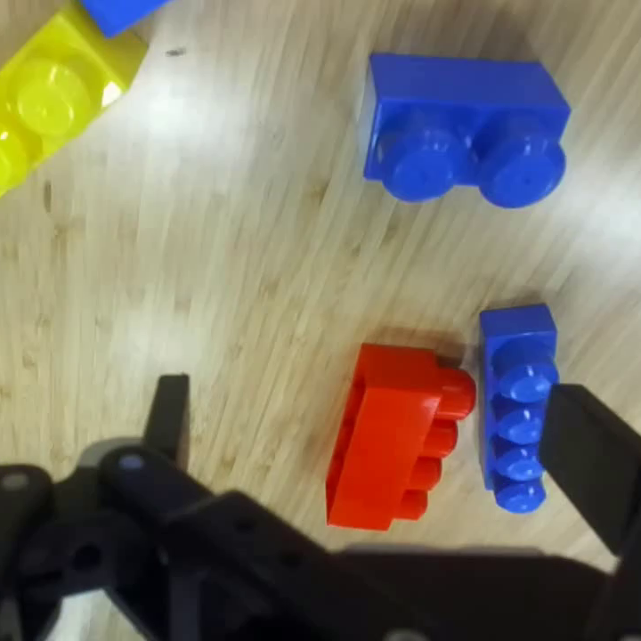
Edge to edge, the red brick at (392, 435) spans 5.8 cm.
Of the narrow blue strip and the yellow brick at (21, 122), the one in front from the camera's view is the yellow brick.
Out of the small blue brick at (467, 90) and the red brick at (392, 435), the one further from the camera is the red brick.
